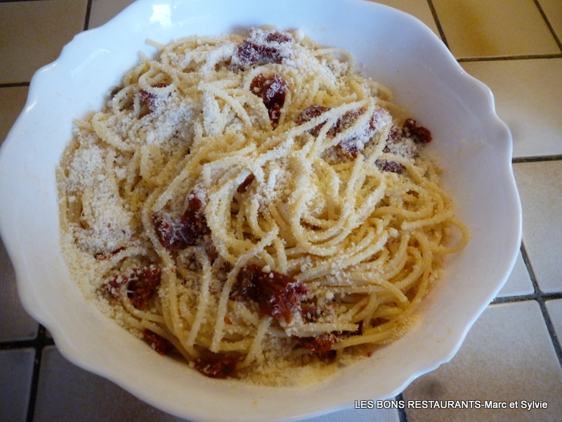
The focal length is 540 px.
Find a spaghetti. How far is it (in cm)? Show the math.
Pixel: (254, 209)
Endpoints: (60, 164), (459, 248)
Span in the image = sqrt((459 - 60)^2 + (248 - 164)^2) = 408 px
Real span: about 20.5 cm
Distance from the camera = focal length * real span / span in the image = 540 * 20.5 / 408 = 27.1 cm
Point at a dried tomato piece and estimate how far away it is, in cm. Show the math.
Pixel: (270, 291)
Endpoints: (237, 278), (300, 303)
Span in the image = sqrt((300 - 237)^2 + (303 - 278)^2) = 68 px
Real span: about 3.1 cm
Distance from the camera = focal length * real span / span in the image = 540 * 3.1 / 68 = 24.6 cm
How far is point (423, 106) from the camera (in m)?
0.306
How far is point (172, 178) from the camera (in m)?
0.277
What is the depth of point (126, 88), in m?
0.303
